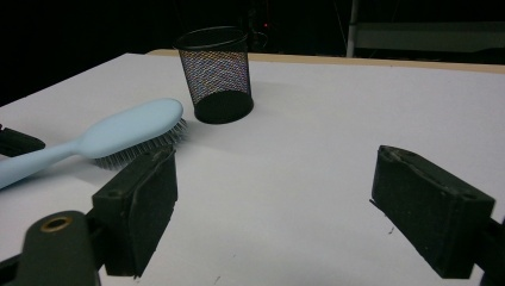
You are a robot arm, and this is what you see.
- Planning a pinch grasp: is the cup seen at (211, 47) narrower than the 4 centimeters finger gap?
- No.
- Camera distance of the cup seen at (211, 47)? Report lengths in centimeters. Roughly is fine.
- 27 centimeters.
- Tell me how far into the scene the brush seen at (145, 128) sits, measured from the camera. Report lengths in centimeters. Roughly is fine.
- 26 centimeters.
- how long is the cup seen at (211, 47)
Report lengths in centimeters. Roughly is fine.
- 12 centimeters.
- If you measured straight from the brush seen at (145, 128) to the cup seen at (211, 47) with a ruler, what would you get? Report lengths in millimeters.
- 108 millimeters.
